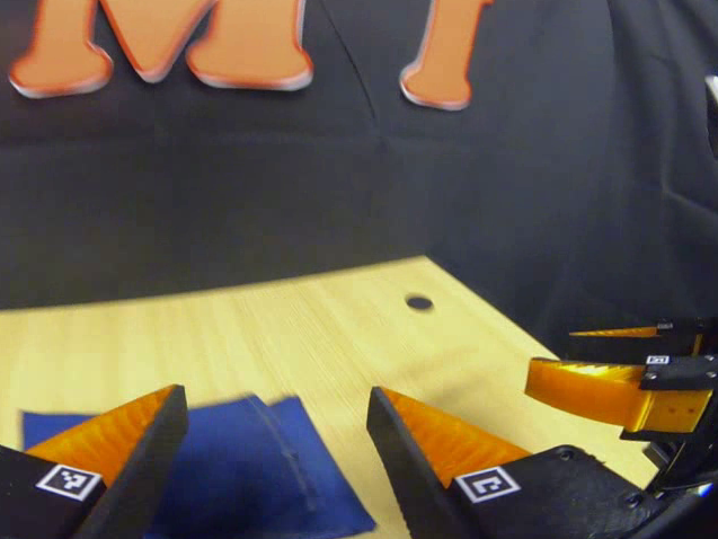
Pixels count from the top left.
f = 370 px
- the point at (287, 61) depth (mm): 381
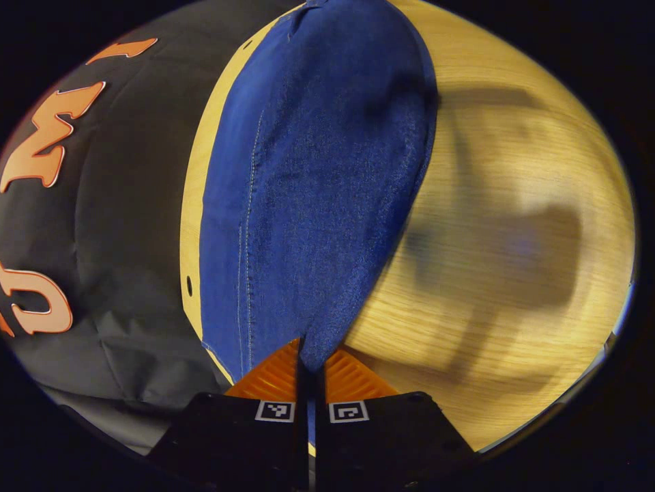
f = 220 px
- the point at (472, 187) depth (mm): 73
